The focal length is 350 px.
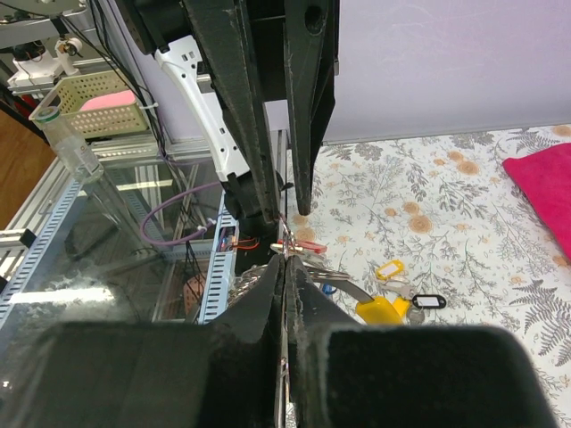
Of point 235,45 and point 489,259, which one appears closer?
point 235,45

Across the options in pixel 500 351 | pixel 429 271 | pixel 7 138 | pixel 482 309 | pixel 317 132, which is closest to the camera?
pixel 500 351

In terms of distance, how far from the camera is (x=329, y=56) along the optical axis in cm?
16.2

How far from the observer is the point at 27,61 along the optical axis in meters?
1.122

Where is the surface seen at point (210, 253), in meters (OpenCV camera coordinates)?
(-0.139, 0.063, 0.618)

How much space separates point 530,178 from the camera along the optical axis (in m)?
0.616

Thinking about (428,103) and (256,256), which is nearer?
(256,256)

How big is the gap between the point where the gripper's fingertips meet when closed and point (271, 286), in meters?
0.045

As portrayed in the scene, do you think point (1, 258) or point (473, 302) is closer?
point (473, 302)

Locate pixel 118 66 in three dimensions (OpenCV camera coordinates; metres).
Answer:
(-0.341, -0.304, 0.692)

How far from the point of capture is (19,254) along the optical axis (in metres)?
0.667

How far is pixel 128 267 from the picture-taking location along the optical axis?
0.620 meters

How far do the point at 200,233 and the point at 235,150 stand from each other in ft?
0.681

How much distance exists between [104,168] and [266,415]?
894 millimetres

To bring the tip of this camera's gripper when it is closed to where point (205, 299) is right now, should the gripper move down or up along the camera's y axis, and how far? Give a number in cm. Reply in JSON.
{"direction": "down", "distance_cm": 11.0}

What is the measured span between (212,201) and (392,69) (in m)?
0.460

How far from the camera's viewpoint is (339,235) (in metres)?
0.607

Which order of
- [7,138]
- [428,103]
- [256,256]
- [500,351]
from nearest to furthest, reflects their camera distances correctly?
[500,351]
[256,256]
[428,103]
[7,138]

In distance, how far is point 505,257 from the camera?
540 mm

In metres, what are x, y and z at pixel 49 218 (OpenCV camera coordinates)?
(-0.501, 0.000, 0.723)

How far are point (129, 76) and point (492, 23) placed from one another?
28.30 inches

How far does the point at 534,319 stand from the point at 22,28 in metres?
0.956

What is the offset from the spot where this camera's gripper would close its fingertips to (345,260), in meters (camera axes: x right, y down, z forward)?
(0.094, 0.051, 0.422)

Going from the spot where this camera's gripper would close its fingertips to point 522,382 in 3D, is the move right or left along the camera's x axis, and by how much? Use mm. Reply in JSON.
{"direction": "right", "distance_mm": 22}

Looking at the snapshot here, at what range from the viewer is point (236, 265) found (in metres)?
0.587

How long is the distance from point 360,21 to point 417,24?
10.7 centimetres

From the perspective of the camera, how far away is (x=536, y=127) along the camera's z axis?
738 millimetres
